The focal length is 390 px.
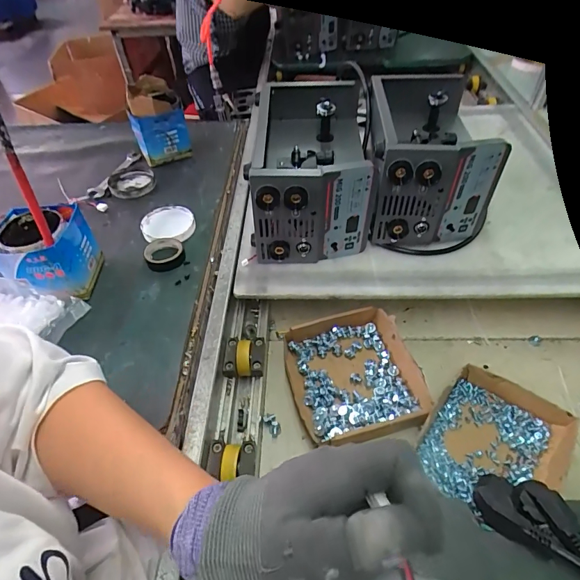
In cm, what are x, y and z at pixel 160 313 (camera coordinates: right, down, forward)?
(-18.0, 3.3, 54.6)

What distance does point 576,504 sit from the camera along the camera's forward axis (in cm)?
36.5

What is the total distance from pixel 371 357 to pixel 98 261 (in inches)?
16.98

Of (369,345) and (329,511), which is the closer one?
(329,511)

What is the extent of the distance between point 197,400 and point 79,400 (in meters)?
0.158

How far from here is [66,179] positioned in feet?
2.773

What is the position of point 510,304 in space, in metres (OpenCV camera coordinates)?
(0.344, 0.023, 0.615)

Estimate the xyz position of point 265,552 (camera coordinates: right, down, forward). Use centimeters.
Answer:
(-1.2, 12.5, 18.8)

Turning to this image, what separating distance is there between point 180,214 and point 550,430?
24.48 inches

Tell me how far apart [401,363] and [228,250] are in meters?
0.312

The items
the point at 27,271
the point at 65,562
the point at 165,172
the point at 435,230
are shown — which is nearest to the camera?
the point at 65,562

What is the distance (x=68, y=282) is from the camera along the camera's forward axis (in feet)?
1.737

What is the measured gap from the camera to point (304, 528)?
0.191 metres

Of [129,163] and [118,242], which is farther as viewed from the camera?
[129,163]

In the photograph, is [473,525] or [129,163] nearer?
[473,525]

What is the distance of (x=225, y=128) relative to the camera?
89.6 cm

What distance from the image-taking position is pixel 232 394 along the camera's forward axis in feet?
1.693

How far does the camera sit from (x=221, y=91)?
984 millimetres

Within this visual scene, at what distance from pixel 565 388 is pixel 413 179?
1.135ft

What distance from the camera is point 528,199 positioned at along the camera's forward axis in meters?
0.696

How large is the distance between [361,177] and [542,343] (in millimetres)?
365

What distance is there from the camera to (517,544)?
0.344m

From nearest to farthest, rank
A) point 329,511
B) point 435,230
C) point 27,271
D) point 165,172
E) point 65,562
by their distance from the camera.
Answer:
point 329,511
point 65,562
point 27,271
point 435,230
point 165,172
